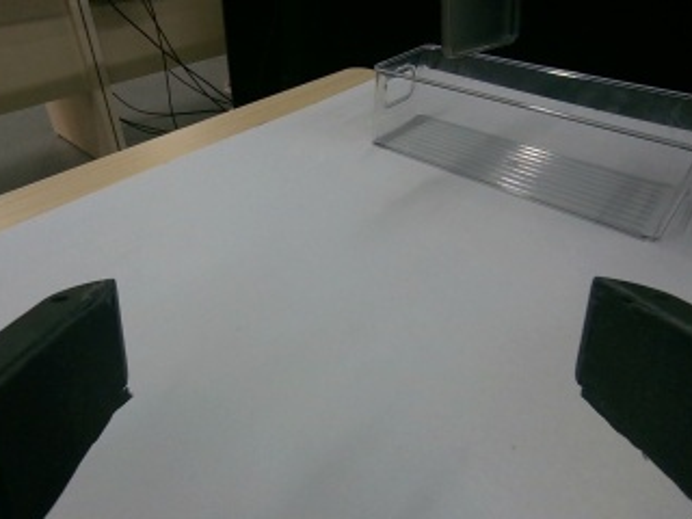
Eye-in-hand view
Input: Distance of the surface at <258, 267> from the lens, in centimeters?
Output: 31.3 centimeters
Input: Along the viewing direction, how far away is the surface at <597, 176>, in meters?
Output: 0.402 meters
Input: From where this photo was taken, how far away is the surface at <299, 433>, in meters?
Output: 0.220 meters
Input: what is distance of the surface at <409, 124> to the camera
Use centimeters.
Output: 45.5 centimeters
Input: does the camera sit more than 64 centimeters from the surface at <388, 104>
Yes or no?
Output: no
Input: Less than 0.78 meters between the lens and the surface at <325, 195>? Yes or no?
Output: yes
